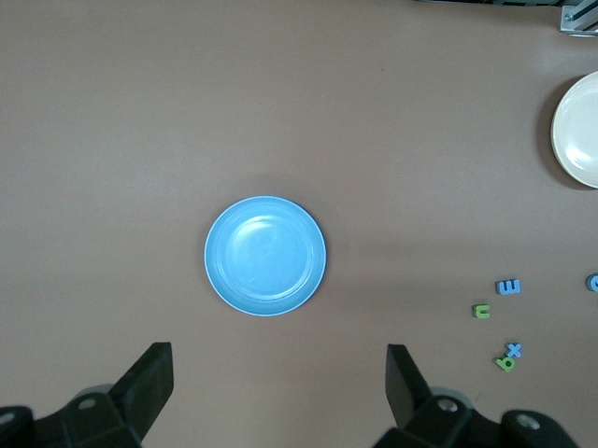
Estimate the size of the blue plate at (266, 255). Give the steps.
True size ≈ 20.2 cm
Opposite edges: (204, 256), (326, 256)
Size in the image = 326 - 204 = 122 px
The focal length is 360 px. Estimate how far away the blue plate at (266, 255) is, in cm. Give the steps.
Distance = focal length * true size / size in the image = 360 * 20.2 / 122 = 59.6 cm
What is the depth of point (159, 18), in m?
0.59
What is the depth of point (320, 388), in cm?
63.7
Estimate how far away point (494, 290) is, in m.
0.64
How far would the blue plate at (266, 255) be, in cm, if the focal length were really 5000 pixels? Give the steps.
Distance = focal length * true size / size in the image = 5000 * 20.2 / 122 = 827.9 cm
